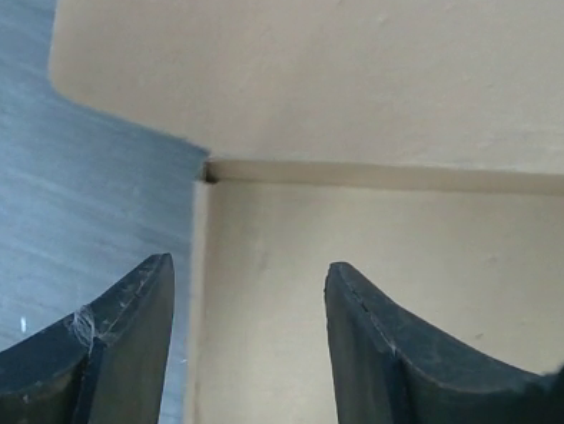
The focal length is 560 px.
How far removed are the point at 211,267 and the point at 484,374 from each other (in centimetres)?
19.5

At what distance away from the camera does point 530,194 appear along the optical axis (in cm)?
27.9

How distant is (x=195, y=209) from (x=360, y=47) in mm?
107

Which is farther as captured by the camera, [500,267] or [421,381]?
[500,267]

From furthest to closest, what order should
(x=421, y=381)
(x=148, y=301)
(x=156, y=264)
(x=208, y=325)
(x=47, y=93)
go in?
(x=208, y=325) → (x=47, y=93) → (x=156, y=264) → (x=148, y=301) → (x=421, y=381)

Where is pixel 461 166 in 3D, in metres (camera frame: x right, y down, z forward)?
(0.085, -0.022, 0.271)

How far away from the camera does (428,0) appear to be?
26.4cm

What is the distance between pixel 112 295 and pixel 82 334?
2.2cm

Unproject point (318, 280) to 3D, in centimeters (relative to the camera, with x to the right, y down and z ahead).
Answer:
(1.7, 3.2, 26.9)

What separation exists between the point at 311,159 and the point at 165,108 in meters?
0.071

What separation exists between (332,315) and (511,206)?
18.0 centimetres

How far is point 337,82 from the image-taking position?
0.857 feet

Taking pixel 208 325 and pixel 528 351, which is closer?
pixel 208 325

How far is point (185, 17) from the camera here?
0.816 feet

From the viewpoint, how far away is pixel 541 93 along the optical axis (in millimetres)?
276

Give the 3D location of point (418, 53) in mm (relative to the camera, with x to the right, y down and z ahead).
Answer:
(64, -74, 266)

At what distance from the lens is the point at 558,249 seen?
284mm

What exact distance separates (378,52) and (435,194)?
72 mm

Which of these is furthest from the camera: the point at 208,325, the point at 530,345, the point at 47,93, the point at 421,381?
the point at 530,345

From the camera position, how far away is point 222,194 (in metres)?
0.258

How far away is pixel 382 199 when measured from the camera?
10.60 inches

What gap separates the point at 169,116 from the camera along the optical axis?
0.826ft

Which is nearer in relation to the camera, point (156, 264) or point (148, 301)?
point (148, 301)
